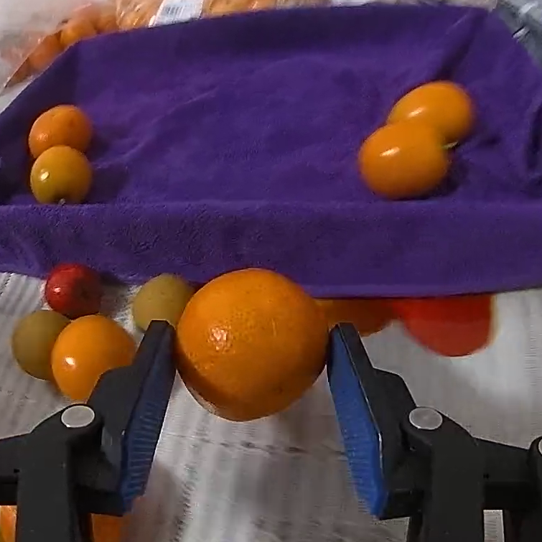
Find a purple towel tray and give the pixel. (264,228)
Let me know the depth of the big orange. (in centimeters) 10 cm
